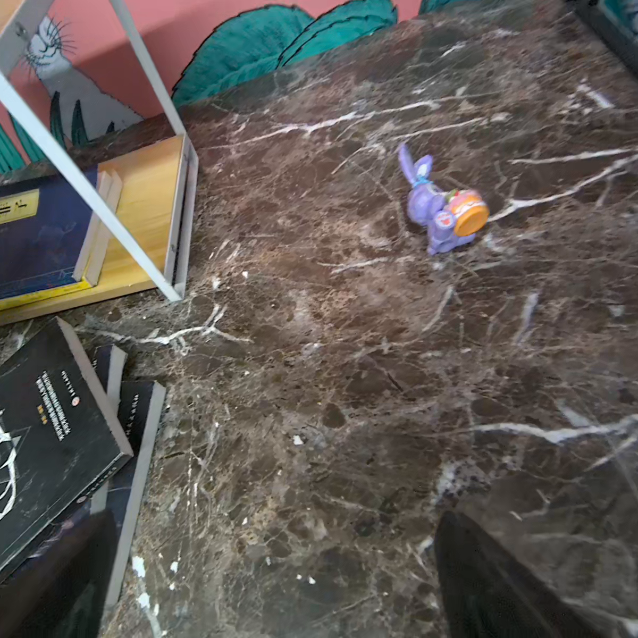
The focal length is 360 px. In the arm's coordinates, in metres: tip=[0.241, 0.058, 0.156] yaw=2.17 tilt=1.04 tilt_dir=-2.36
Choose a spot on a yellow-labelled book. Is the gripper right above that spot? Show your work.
Yellow-labelled book: pixel (14, 243)
Spot straight below the gripper: (349, 549)
Error right in the picture ~ -0.306 m
Error up in the picture ~ 0.255 m
Picture right, in the arm's axes = (cos(yaw), sin(yaw)) = (cos(2.17), sin(2.17)) = (-0.564, 0.826)
Picture up, in the arm's axes = (-sin(yaw), cos(yaw)) = (-0.826, -0.564)
Move = error right * picture right + error up * picture up = -0.306 * (-0.564, 0.826) + 0.255 * (-0.826, -0.564) = (-0.038, -0.397) m
Target = tip + move = (0.241, 0.058) + (-0.038, -0.397) = (0.203, -0.339) m
Length of the move = sqrt((-0.038)**2 + (-0.397)**2) = 0.399 m
Lined up (within 0.02 m)? 0.399 >= 0.02, so no
